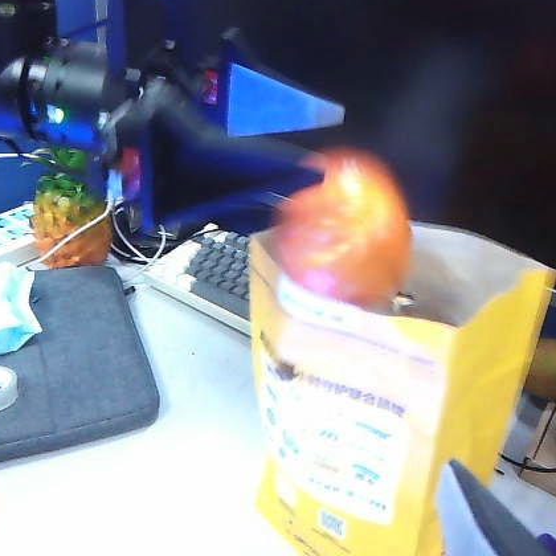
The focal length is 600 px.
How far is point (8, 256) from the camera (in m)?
0.805
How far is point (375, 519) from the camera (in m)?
0.389
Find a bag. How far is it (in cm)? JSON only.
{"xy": [373, 397], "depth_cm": 35.0}
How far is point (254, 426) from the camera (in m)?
0.603
